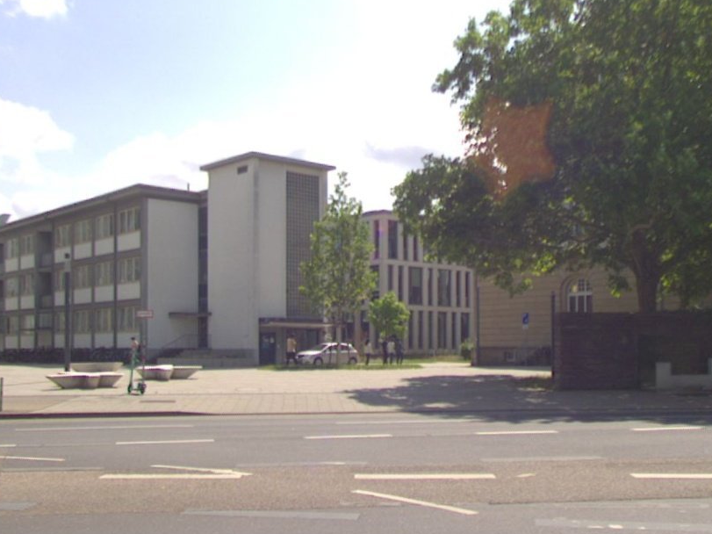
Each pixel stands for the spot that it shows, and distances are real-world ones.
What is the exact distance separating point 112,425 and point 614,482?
40.4ft

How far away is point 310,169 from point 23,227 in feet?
90.2

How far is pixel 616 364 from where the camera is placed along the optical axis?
26702mm

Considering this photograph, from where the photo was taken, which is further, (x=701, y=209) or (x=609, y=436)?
(x=701, y=209)

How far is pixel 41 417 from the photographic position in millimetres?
19287

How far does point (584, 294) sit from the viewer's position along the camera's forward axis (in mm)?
47041

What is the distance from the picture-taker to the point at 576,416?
1987cm

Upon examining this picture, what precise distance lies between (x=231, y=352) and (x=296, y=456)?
1767 inches

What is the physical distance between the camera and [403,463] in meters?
10.2

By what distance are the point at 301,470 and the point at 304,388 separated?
762 inches

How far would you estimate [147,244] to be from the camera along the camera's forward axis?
57.2 metres

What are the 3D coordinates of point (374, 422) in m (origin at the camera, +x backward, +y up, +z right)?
(-18.43, -3.22, 0.39)

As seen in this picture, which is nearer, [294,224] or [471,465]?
[471,465]

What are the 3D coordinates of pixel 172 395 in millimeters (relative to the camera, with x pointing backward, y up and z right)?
(-25691, -3726, -5442)

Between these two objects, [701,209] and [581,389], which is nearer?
[701,209]

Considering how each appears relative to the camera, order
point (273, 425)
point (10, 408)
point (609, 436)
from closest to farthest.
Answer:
point (609, 436) < point (273, 425) < point (10, 408)

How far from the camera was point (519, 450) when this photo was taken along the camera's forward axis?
39.4 feet

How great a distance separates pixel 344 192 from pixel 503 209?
15488 millimetres

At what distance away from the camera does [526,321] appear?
4759 cm

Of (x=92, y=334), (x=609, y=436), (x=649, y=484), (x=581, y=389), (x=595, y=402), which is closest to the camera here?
(x=649, y=484)

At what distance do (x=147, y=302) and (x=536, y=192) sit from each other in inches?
1463

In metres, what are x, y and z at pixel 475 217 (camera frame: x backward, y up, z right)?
(-34.60, 1.86, 4.66)

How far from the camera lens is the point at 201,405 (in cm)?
2277
